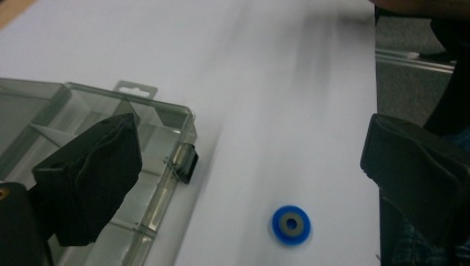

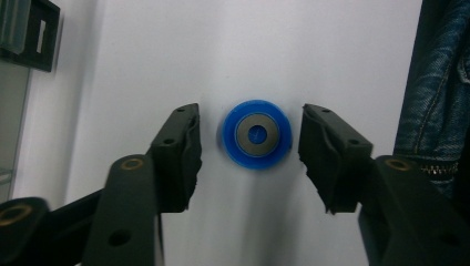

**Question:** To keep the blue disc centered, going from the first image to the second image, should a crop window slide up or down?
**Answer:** up

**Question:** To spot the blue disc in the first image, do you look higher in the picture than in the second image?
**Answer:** no

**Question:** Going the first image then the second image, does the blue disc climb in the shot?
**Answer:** yes

